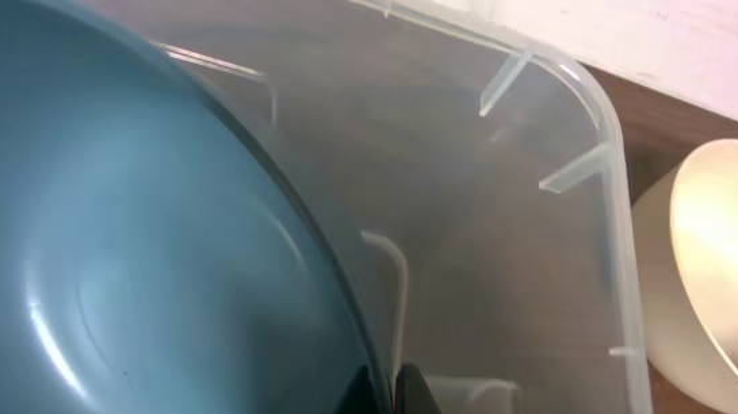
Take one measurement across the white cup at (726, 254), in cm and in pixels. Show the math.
Physical size ≈ 16.3 cm
Opposite edges: (726, 140), (726, 413)
Size in the image = 413 - 140 = 273 px
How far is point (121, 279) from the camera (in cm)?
13.6
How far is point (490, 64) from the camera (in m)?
0.131
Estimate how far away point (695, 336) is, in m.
0.212
